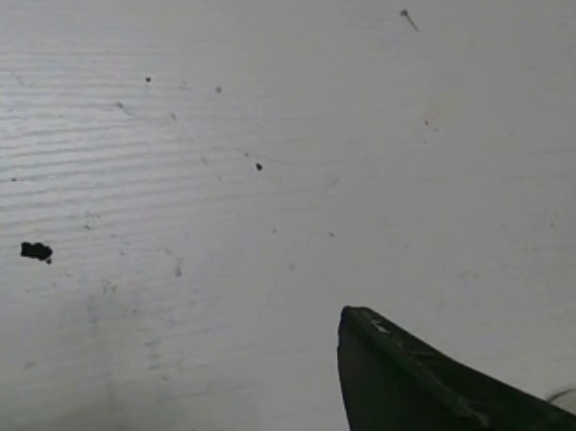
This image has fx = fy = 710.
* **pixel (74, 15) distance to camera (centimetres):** 23.4
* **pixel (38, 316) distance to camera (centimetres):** 21.7
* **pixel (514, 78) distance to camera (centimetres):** 31.8
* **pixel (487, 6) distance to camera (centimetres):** 31.6
